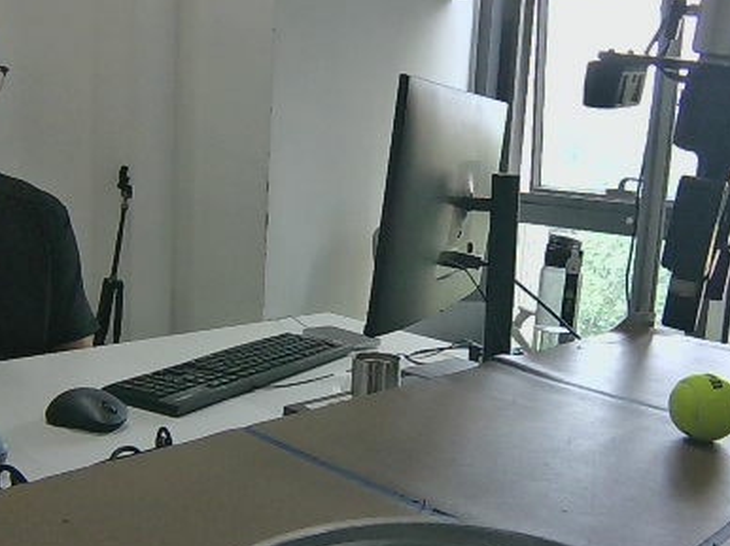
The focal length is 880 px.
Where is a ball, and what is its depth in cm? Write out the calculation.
Position in the image: (706, 403)
Edge pixels: (682, 429), (728, 382)
Apparent size = sqrt((728 - 682)^2 + (429 - 382)^2) = 66 px
True size: about 6.3 cm
Depth = focal length * true size / apparent size = 880 * 6.3 / 66 = 84.0 cm
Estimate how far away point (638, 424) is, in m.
0.903
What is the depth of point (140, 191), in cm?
264.8
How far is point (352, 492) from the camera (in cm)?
68.6
